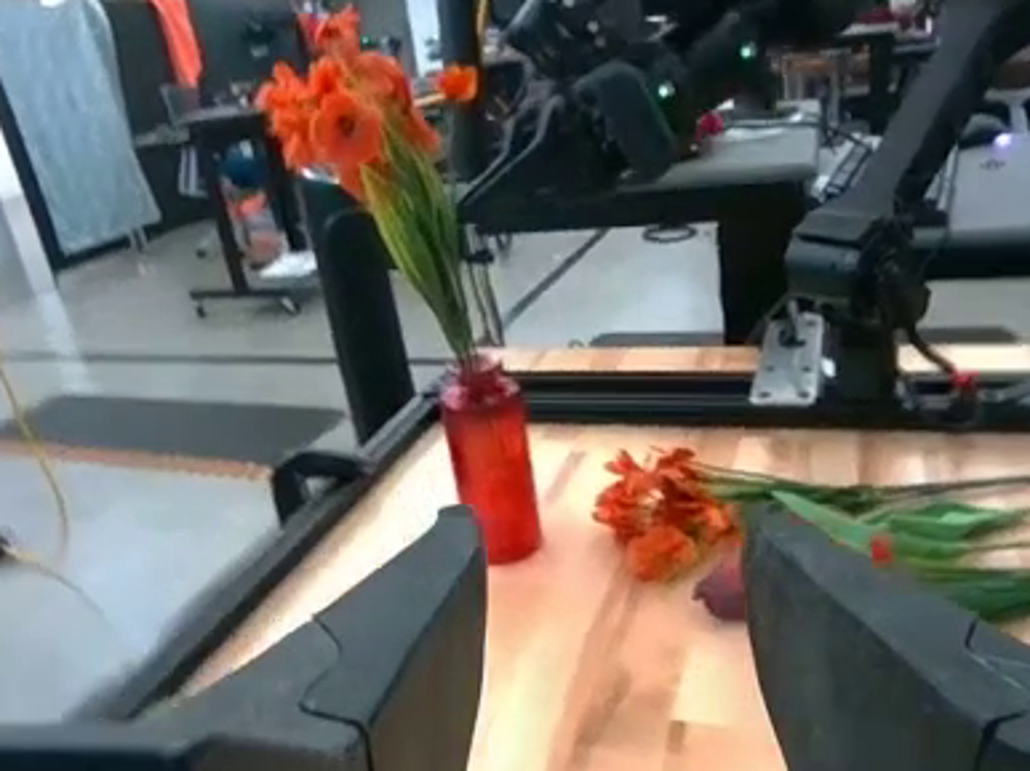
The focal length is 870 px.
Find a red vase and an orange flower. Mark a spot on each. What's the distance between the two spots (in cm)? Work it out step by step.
Red vase: at (481, 401), depth ≈ 53.2 cm
Orange flower: at (345, 121), depth ≈ 40.1 cm
Difference in the image plane ≈ 14.2 cm
Depth difference = 53.2 − 40.1 = 13.1 cm
Distance = √(difference in the image plane² + depth difference²) = √(14.2² + 13.1²) = 19.3 cm
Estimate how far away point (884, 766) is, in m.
0.071
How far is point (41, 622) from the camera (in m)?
2.097
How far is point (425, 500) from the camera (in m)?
0.652
